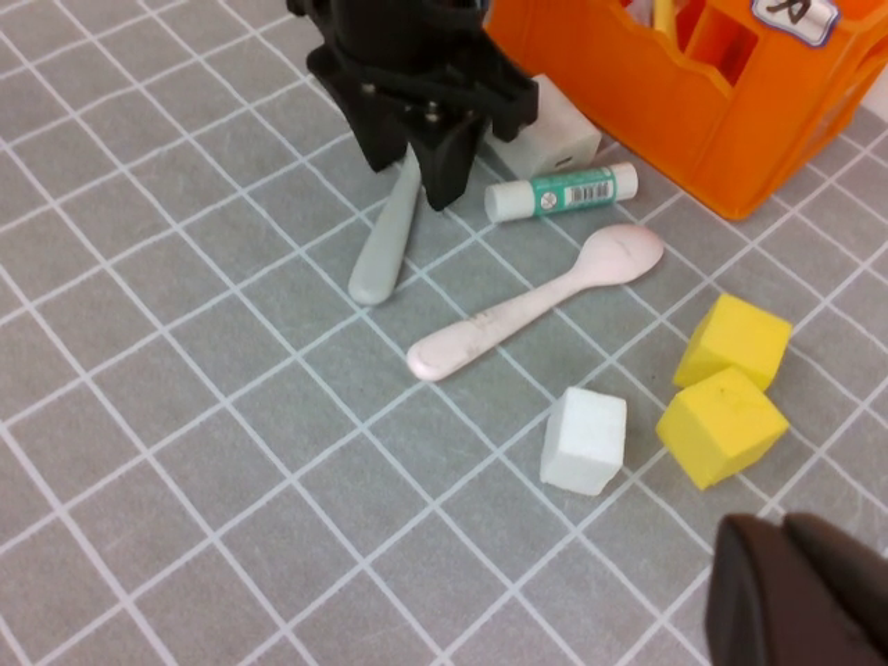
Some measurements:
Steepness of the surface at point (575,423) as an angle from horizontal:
2°
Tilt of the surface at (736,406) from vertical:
87°
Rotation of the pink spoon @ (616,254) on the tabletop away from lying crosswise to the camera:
33°
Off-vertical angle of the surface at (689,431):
0°
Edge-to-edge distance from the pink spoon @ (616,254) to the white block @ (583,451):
48 mm
